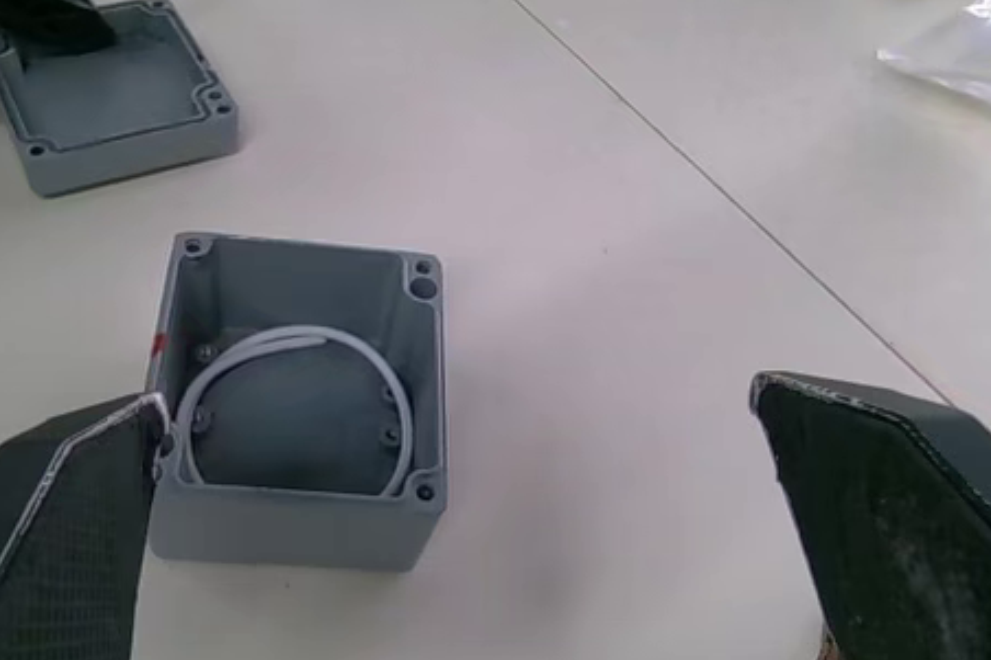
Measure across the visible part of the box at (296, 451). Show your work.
True size ≈ 8.1 cm
Endpoints: (290, 563), (308, 244)
Apparent size = √((308 − 290)² + (563 − 244)²) = 320 px
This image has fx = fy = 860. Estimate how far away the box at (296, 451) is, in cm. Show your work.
Distance from the camera = focal length × true size / apparent size = 860 × 8.1 / 320 = 21.8 cm
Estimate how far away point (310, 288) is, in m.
0.228
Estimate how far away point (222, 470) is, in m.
0.200
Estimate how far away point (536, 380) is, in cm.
25.4
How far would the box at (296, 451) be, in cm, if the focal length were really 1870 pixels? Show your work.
Distance from the camera = focal length × true size / apparent size = 1870 × 8.1 / 320 = 47.3 cm
